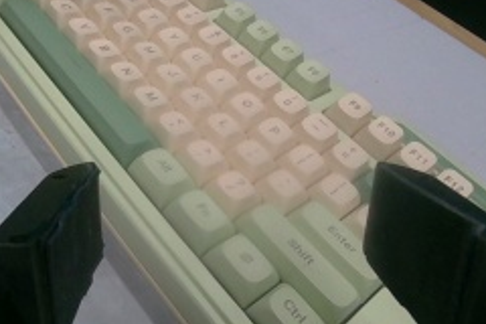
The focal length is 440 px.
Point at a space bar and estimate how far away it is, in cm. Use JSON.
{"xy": [126, 138], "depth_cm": 17.4}
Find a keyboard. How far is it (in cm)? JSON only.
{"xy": [167, 88], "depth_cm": 20.2}
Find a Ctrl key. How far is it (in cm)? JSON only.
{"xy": [282, 314], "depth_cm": 14.0}
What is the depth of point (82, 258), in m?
0.088
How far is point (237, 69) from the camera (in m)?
0.218
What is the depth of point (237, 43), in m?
0.242
